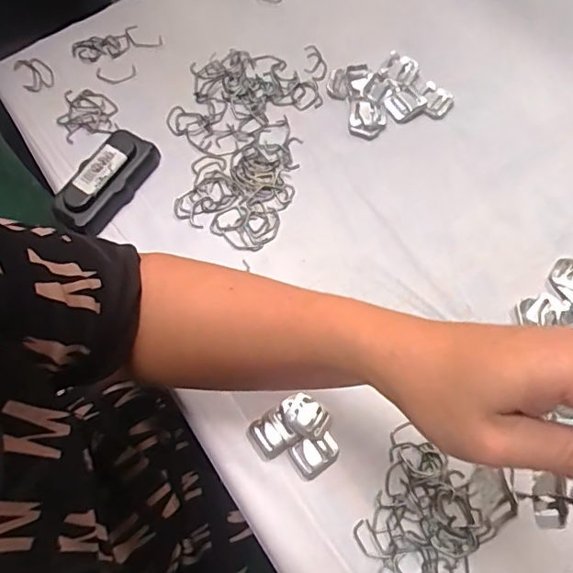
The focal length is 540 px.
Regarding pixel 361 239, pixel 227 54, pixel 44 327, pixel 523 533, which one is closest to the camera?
pixel 44 327

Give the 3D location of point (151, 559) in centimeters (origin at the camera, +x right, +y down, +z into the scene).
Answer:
(-10.7, 21.8, 42.8)

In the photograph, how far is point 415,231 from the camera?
1.574ft

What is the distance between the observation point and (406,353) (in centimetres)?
23.2

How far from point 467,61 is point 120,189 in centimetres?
36.7

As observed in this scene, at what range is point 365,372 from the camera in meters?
0.248

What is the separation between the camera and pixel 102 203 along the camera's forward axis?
0.479 metres

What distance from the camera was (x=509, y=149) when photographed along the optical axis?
0.507 metres

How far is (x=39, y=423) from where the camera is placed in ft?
0.878

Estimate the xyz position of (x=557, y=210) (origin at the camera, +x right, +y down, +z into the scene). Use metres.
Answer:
(0.245, -0.068, 0.483)

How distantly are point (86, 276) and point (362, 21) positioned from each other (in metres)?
0.426

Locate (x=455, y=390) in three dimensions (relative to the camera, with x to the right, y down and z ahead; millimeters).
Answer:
(67, 41, 211)

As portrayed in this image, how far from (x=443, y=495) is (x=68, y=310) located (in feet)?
0.991

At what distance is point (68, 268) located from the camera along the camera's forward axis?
277 millimetres

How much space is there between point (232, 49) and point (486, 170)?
0.281 meters

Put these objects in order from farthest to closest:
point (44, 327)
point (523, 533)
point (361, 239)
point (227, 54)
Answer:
1. point (227, 54)
2. point (361, 239)
3. point (523, 533)
4. point (44, 327)

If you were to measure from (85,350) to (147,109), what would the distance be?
1.062 feet

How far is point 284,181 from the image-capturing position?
501 millimetres

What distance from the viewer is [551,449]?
0.207 meters

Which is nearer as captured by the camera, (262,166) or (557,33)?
(262,166)

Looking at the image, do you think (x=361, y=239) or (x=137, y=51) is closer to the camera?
(x=361, y=239)

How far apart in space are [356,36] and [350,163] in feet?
0.476

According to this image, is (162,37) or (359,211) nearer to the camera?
(359,211)
